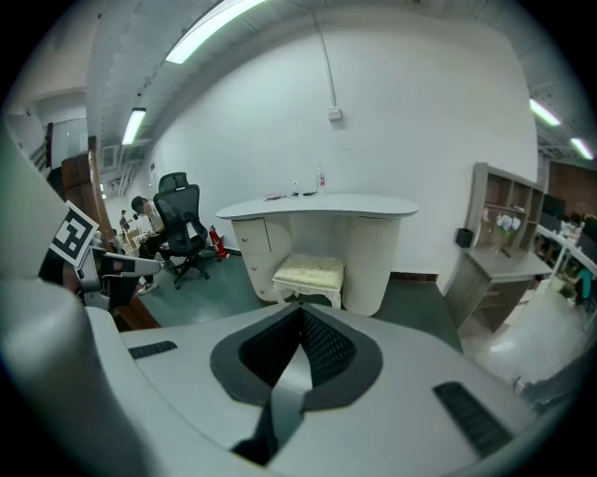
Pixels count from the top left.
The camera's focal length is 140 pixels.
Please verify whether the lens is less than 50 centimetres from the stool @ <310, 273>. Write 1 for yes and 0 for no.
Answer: 0
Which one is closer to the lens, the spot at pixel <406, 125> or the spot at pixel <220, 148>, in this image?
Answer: Should be the spot at pixel <406, 125>.
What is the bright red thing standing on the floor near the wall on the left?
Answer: A fire extinguisher
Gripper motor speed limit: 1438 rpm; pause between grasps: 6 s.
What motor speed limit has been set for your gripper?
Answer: 1438 rpm
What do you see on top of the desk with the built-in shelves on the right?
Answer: A vase of flowers
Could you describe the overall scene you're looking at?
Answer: This is an indoor workspace with white walls, a green floor and bright ceiling lights. A pale curved desk stands against the wall ahead, with office seating and a person off to the left and a shelved desk to the right. Part of your own gripper fills the foreground.
